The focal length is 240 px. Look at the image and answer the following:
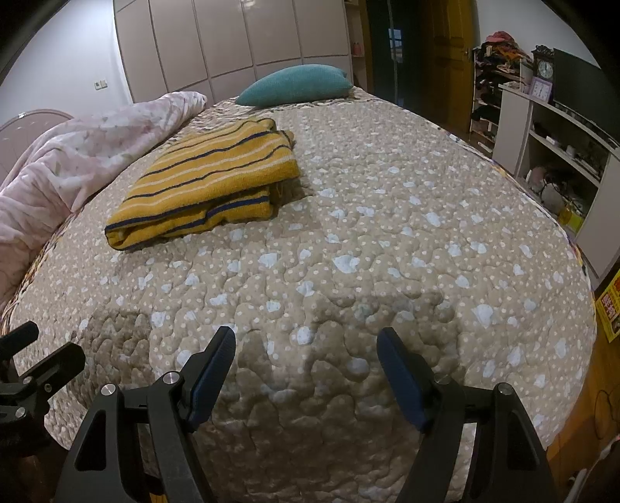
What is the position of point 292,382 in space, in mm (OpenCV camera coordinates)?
(-8, 67, 124)

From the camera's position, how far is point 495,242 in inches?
6.18

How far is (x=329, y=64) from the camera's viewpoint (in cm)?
150.5

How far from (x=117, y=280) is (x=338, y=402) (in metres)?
0.23

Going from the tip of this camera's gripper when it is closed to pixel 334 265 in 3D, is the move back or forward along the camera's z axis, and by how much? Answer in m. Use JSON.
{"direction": "forward", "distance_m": 0.036}

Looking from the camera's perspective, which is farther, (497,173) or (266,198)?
(497,173)

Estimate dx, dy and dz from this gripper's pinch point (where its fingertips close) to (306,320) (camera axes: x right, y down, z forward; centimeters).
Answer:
(-0.1, -0.3, 1.4)

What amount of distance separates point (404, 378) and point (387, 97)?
3.32 meters

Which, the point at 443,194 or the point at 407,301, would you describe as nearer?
the point at 407,301

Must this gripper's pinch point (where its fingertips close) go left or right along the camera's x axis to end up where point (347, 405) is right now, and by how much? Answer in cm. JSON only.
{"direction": "right", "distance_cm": 2.2}

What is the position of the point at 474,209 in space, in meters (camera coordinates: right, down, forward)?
(0.167, -0.056, 0.189)

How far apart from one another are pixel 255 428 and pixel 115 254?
0.26m

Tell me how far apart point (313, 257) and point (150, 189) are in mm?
201

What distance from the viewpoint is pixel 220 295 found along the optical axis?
0.16 meters

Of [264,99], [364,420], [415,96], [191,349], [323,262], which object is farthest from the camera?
[415,96]

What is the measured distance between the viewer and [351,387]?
0.12 metres

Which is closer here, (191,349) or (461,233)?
(191,349)

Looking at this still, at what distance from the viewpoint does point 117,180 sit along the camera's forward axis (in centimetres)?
47.7

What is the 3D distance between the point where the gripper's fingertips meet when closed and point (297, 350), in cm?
1.6

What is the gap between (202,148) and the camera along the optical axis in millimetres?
236

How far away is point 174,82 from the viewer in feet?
4.71

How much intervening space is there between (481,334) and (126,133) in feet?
3.20

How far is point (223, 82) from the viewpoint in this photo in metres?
1.55

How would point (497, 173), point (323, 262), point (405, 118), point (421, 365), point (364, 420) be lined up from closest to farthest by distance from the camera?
point (421, 365), point (364, 420), point (323, 262), point (497, 173), point (405, 118)

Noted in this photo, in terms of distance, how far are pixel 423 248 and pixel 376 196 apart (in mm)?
74

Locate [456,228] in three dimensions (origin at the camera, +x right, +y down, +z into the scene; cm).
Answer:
(12.9, -3.2, 17.3)

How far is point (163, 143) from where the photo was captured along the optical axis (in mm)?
707
